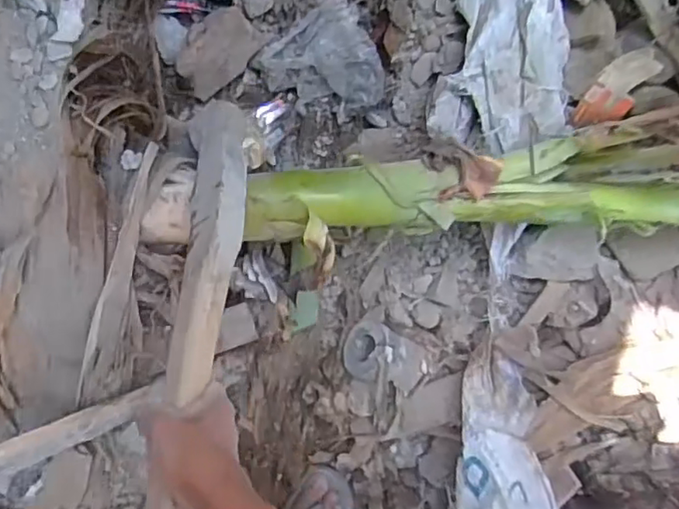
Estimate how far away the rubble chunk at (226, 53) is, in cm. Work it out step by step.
Opposite edges: (181, 76), (250, 21)
True span: about 11.3 cm
Span in pixels = sqrt((250 - 181)^2 + (76 - 21)^2) = 88 px
Focal length: about 600 px
Distance = focal length * true span / span in pixels = 600 * 11.3 / 88 = 77.0 cm
